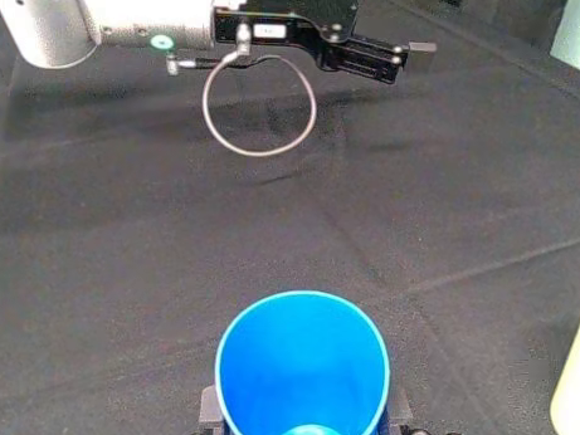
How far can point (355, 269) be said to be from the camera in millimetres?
317

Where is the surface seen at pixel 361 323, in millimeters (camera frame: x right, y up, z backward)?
(25, -37, -171)

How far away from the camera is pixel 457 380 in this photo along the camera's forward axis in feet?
0.829

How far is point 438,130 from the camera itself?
17.90 inches

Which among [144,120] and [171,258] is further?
[144,120]

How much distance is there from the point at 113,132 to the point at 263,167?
15.6 cm

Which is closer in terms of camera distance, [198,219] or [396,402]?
[396,402]

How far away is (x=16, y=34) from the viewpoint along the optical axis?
0.331 metres

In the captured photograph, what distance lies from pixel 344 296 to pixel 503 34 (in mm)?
499

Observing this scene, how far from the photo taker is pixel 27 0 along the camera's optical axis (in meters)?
0.311

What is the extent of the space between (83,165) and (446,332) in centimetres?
31.7

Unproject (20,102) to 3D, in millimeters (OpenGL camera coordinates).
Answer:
(-282, 120, -512)

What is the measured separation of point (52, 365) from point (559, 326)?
0.928 ft

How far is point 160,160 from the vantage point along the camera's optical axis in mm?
423

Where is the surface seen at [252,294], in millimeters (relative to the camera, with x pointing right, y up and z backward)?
(-23, -48, -301)

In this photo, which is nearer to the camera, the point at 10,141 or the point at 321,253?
the point at 321,253

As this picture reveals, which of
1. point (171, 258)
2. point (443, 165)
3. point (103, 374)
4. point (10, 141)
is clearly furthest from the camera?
point (10, 141)

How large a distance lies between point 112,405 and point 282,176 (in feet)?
0.720

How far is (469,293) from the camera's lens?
0.300 meters

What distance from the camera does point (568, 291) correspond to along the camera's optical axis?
301 mm

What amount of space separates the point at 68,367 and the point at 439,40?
1.848 ft

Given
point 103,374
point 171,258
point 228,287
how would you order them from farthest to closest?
point 171,258 → point 228,287 → point 103,374

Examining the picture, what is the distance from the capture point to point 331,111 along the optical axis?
0.486 metres
